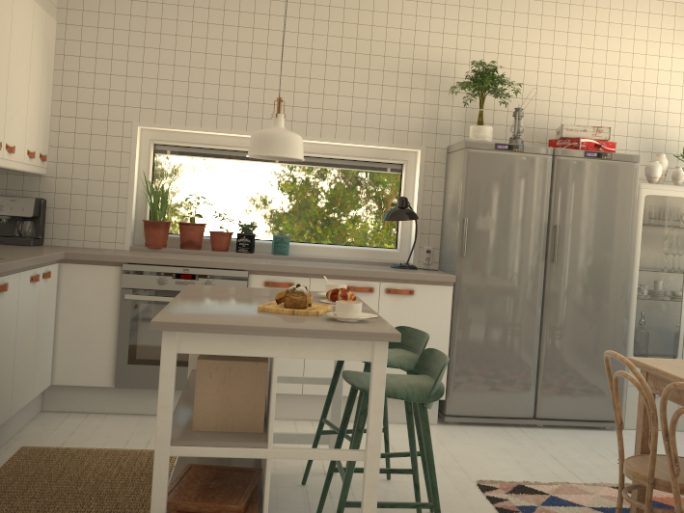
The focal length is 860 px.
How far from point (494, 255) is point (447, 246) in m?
0.38

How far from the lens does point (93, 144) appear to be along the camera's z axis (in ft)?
18.0

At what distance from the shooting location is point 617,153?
5.29 metres

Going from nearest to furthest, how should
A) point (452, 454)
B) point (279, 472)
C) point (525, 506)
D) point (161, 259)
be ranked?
point (525, 506) < point (279, 472) < point (452, 454) < point (161, 259)

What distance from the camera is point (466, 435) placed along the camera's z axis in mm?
5049

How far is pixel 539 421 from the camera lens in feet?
17.5

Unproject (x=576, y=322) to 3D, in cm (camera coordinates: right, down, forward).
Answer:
(147, 41, 530)

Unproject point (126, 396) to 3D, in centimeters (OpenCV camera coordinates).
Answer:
(-125, 81, 508)

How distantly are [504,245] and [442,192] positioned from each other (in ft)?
2.24

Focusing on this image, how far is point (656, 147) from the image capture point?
583 centimetres

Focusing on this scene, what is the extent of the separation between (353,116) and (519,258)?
144 cm

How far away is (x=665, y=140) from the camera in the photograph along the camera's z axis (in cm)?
584

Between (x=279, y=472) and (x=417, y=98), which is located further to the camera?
(x=417, y=98)

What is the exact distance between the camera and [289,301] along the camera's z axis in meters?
3.15

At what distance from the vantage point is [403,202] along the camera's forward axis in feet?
18.0

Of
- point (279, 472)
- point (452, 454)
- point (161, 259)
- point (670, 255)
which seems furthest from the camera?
point (670, 255)

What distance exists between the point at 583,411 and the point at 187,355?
8.06 ft

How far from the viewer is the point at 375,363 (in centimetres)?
282

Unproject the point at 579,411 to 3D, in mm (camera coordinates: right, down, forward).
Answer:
(1492, 974, 5327)

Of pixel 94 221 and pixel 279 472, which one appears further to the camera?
pixel 94 221

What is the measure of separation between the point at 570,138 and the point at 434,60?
3.44 ft

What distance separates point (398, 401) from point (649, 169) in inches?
85.9

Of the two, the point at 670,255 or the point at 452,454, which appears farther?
the point at 670,255
